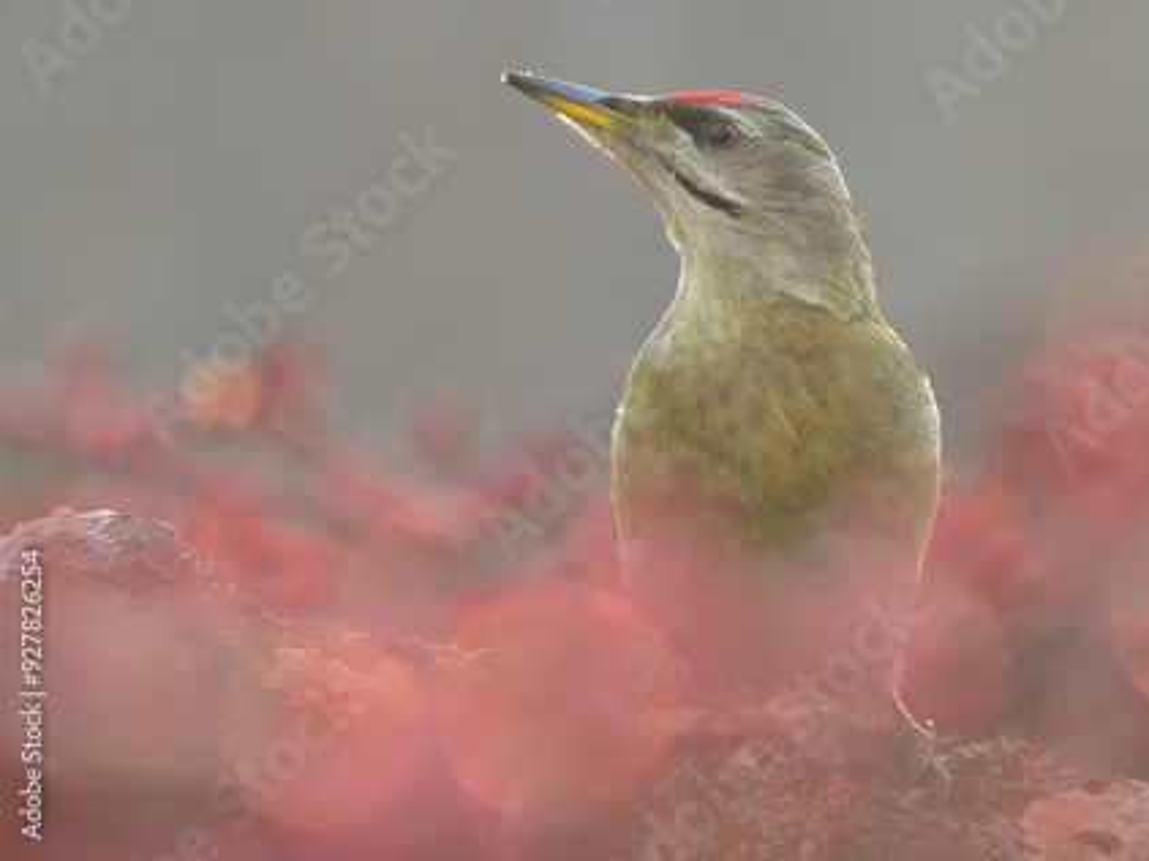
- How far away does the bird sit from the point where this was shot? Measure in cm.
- 77.8 centimeters
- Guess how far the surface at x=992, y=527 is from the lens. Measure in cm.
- 70.5 centimeters
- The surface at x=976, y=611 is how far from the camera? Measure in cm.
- 68.8 centimeters
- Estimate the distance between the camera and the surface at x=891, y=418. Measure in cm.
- 78.8 centimeters
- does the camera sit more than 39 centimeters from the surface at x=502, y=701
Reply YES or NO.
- YES
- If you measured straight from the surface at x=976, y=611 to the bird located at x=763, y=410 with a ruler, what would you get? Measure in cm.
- 11.4 centimeters
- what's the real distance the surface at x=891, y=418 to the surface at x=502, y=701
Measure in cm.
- 20.0 centimeters
